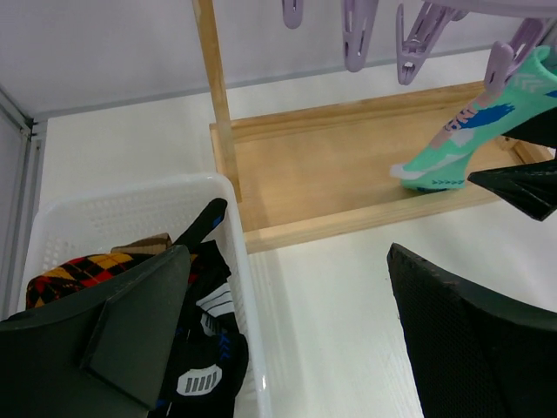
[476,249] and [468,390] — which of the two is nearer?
[468,390]

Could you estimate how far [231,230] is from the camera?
0.45m

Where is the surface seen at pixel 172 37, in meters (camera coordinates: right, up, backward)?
(-0.203, 0.316, -0.621)

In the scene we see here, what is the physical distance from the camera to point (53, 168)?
608 millimetres

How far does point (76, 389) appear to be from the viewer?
0.243 ft

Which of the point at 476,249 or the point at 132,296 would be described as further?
the point at 476,249

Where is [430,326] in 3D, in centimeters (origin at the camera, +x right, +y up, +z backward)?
(4.5, -3.6, -10.3)

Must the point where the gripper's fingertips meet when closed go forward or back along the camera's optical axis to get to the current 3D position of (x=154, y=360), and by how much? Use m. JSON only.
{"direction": "back", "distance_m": 0.035}

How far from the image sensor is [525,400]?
6.3 cm

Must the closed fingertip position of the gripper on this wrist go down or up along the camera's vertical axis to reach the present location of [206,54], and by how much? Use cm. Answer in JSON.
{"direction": "up", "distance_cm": 16.8}

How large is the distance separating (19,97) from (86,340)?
0.77 meters

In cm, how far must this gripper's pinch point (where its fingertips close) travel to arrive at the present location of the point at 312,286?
38.1

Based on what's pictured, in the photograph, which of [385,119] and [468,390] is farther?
[385,119]

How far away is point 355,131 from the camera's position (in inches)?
25.87

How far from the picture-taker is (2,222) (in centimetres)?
57.8

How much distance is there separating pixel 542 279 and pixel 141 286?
2.039ft

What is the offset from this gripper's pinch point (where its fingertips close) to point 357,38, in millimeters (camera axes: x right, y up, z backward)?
(55, 148, -105)

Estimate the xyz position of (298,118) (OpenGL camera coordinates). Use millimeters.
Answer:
(29, 166, -623)

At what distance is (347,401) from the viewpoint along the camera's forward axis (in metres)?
0.44

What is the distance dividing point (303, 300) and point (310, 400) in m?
0.13

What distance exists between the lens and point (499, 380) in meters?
0.07

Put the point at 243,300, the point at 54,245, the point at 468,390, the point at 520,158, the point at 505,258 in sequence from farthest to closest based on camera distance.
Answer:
the point at 520,158
the point at 505,258
the point at 54,245
the point at 243,300
the point at 468,390

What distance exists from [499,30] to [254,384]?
3.025ft

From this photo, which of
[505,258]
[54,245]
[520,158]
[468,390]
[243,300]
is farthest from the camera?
[520,158]

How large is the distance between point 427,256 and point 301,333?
23.6 cm

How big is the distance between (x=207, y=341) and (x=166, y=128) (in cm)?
43.8

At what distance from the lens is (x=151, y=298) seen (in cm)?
11.1
